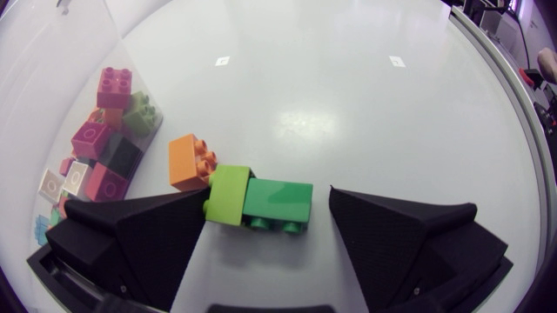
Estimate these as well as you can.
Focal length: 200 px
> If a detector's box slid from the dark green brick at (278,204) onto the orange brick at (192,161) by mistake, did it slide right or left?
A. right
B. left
B
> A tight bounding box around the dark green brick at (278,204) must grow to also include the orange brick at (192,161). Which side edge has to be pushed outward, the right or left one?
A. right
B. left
B
